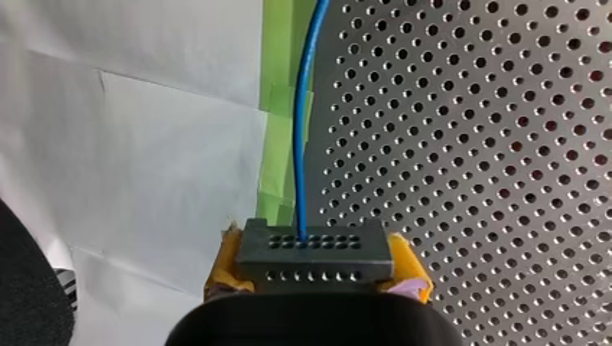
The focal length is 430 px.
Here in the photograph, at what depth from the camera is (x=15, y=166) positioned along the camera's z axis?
55.0 centimetres

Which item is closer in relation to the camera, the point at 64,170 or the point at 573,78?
the point at 573,78

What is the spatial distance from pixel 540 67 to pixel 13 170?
0.60 meters

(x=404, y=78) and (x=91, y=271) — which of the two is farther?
(x=91, y=271)

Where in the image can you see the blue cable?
(298, 144)

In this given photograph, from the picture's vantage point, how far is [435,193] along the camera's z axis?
38.0 cm

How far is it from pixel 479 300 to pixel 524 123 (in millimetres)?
163

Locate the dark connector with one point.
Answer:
(313, 250)

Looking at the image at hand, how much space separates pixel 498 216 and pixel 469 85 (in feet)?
0.37

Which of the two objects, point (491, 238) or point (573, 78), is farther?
point (491, 238)

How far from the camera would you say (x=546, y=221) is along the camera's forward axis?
1.170ft

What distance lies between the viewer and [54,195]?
553 millimetres

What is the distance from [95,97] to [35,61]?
0.279 ft

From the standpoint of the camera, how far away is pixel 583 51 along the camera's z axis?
1.027 feet

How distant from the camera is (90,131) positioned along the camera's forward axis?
49.0 centimetres

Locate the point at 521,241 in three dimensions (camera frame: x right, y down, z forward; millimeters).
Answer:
(181, 48, 370)

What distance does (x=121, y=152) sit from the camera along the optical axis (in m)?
0.49

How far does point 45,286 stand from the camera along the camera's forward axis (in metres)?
0.58

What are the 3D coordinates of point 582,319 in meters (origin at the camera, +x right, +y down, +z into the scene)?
(0.234, 0.114, 0.371)
